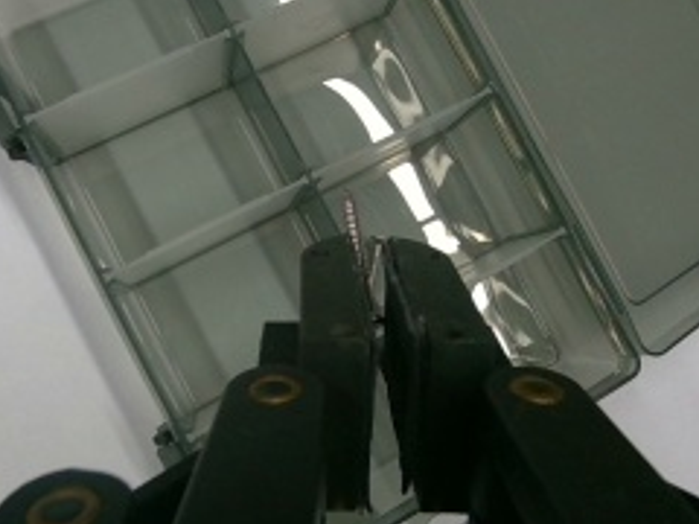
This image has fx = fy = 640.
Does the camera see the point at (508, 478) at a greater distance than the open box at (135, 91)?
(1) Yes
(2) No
2
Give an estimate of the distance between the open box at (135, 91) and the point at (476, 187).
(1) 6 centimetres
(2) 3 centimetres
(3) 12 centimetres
3
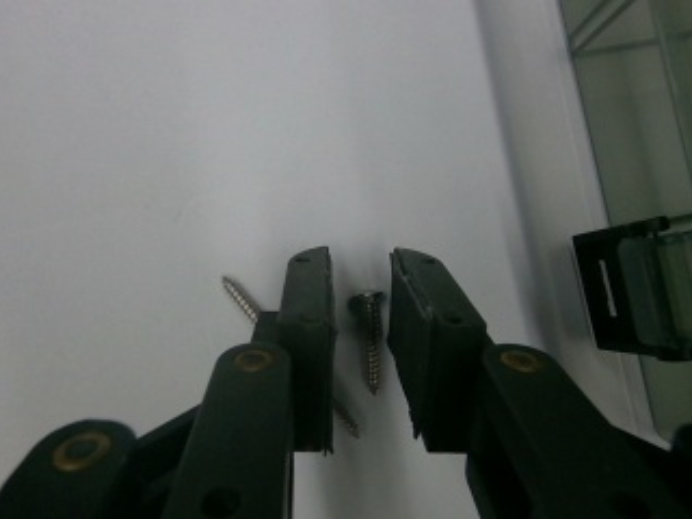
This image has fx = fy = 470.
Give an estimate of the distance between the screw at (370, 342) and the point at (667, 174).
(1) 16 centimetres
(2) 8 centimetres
2
